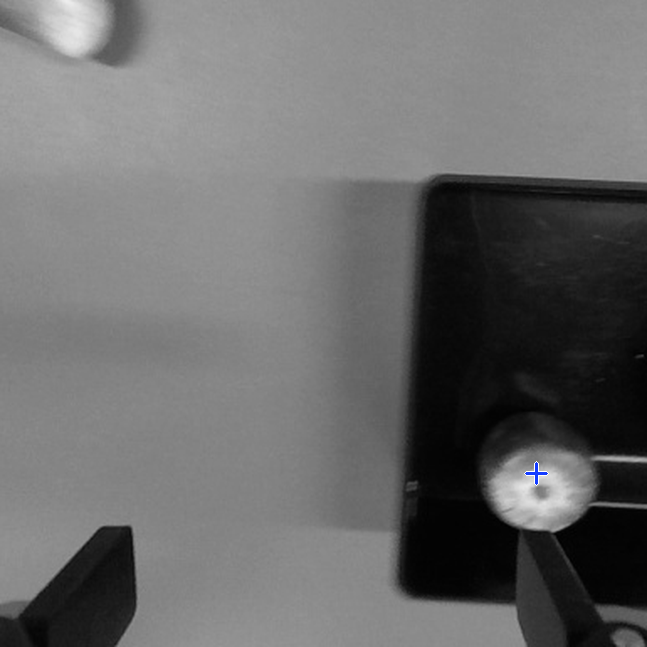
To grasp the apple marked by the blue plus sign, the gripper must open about 7.5 cm.
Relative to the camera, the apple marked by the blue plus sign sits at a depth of 39.2 cm.
